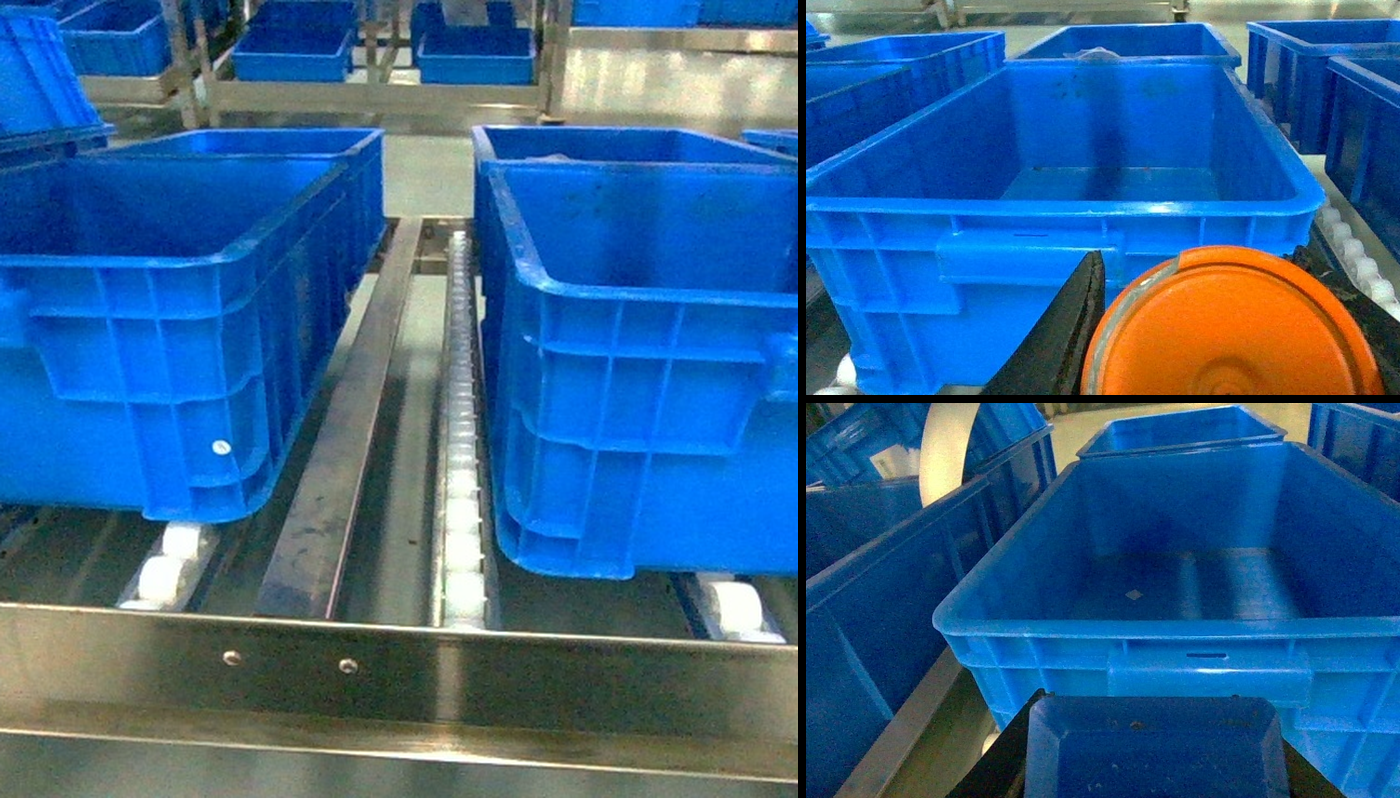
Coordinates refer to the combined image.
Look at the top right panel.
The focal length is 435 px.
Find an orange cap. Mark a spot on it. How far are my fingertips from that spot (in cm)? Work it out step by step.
Where the fingertips would meet: at (1171, 291), depth ~ 10.1 cm
Orange cap: at (1231, 351), depth ~ 6.4 cm
Forward = object depth - fingertip depth = 6.4 - 10.1 = -3.7 cm
Right of the fingertips ~ 0.6 cm
Down from the fingertips ~ 0.1 cm
Total distance = sqrt(forward**2 + right**2 + down**2) = sqrt((-3.7)**2 + 0.6**2 + 0.1**2) = 3.7 cm
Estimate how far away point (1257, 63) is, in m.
0.92
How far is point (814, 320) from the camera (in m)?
0.38
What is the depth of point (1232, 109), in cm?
47.1
